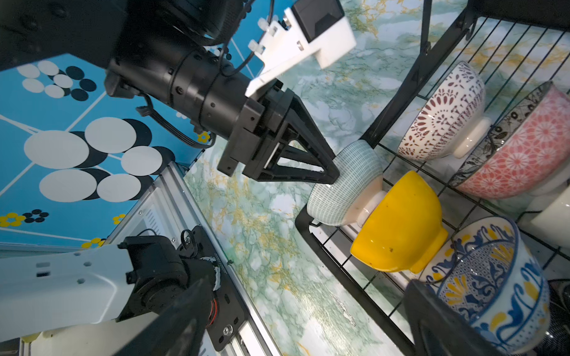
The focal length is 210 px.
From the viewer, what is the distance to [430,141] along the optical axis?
0.21m

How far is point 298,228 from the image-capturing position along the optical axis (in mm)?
276

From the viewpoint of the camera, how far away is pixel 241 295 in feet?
1.14

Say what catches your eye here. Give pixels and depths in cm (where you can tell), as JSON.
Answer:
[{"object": "yellow bowl", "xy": [402, 222], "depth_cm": 18.2}, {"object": "teal-dashed bowl", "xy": [347, 180], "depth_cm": 21.6}, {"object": "cream-white bowl", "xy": [562, 210]}, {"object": "blue-yellow bowl", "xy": [488, 274], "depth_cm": 18.9}, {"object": "pink-red bowl", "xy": [527, 142], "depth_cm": 15.0}, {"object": "maroon-patterned bowl", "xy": [449, 114], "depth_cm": 18.8}]

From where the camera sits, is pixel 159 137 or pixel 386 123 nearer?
pixel 386 123

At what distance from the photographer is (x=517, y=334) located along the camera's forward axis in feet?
0.42

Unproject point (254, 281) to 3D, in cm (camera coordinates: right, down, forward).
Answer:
(-4.7, 15.6, 34.5)

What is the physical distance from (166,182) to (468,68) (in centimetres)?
58.2

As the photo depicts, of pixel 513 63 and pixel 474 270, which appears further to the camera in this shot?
pixel 513 63

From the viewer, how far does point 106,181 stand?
19.16 inches

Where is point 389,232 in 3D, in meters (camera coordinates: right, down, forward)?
(0.096, 0.046, 0.183)

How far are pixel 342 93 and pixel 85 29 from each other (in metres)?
0.35

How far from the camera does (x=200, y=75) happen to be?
0.17m

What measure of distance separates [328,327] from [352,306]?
0.04 m

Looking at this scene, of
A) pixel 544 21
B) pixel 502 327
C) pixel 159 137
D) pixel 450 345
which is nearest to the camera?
pixel 450 345

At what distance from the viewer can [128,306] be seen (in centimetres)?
25.6

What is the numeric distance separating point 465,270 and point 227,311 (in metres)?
0.33

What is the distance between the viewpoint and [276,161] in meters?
0.19
